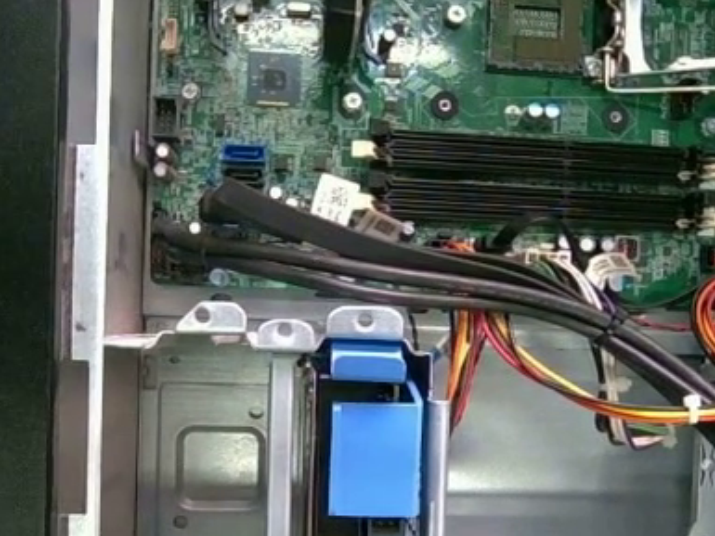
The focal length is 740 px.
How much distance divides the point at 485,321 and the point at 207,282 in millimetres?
116

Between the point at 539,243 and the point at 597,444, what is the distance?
0.100m

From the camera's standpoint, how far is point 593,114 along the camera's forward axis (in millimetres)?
322

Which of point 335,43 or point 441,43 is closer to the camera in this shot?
point 335,43

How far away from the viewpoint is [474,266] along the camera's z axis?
0.246m

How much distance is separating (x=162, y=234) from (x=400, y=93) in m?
0.114

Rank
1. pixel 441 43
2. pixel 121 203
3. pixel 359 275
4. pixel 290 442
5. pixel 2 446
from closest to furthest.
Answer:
pixel 2 446
pixel 290 442
pixel 359 275
pixel 121 203
pixel 441 43

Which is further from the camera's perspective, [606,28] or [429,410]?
[606,28]

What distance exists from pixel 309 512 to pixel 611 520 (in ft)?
0.700

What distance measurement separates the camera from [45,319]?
145 millimetres

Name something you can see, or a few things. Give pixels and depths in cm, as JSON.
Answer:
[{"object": "disk", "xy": [374, 449], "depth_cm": 16.3}]

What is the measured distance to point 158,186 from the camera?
303mm

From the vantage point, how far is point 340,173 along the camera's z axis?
1.014 ft

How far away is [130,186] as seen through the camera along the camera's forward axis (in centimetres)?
28.4

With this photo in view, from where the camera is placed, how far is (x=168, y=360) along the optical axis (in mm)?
313

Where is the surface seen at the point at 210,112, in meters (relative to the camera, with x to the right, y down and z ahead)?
(-0.060, -0.063, 0.308)

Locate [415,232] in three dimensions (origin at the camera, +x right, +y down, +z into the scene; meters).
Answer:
(0.024, -0.014, 0.307)

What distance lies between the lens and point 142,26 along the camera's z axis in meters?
0.300
